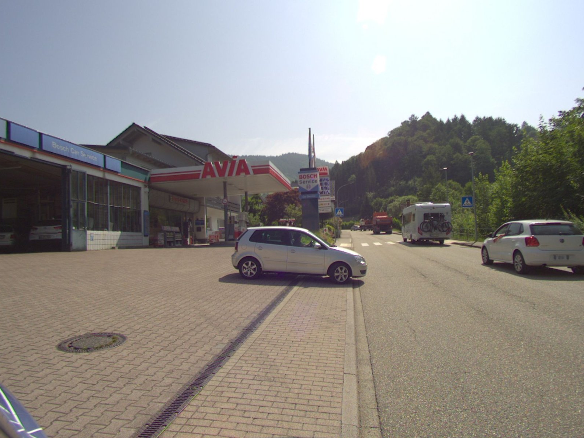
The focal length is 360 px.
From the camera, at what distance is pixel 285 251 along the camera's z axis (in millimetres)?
9754

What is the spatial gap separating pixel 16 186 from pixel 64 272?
52.6ft

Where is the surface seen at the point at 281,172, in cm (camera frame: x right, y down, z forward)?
(-77, -322, 2578)

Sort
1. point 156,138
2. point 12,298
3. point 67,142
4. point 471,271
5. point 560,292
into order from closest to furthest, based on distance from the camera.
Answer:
point 12,298
point 560,292
point 471,271
point 67,142
point 156,138

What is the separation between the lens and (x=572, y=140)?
18906 millimetres

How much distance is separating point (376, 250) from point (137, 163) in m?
16.8

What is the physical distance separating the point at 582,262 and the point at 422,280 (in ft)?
11.7

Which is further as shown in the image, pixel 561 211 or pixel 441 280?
pixel 561 211

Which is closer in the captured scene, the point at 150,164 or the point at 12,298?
the point at 12,298

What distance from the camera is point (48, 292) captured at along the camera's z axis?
23.2 ft

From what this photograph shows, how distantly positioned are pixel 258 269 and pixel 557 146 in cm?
1695

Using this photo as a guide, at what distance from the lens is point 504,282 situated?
8274 mm

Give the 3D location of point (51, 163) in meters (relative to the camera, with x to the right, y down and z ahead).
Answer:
(-10.33, -2.32, 15.68)

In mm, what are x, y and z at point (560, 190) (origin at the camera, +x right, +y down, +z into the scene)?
(13189, -1343, 17799)

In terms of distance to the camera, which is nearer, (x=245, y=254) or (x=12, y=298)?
(x=12, y=298)

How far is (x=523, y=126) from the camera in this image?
21341mm

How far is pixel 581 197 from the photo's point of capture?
16.6 m

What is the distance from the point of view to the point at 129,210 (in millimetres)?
23051

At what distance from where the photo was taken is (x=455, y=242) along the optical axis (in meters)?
25.4

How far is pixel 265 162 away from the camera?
21.9 meters

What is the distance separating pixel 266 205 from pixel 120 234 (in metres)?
37.0

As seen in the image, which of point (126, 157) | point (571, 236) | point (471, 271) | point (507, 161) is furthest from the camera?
point (507, 161)

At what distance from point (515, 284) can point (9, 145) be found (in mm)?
17103
